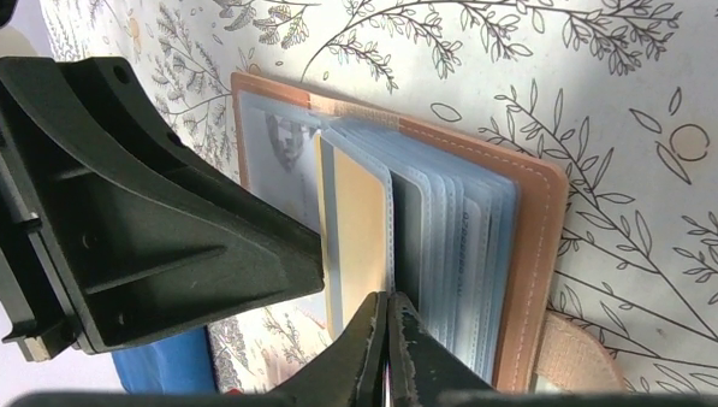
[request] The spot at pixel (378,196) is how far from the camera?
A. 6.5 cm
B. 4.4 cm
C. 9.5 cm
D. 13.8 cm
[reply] D
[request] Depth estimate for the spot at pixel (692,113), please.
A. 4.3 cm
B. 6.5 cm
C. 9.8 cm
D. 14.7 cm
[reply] C
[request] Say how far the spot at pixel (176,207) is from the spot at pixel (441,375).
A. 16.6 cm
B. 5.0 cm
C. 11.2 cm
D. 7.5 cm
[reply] C
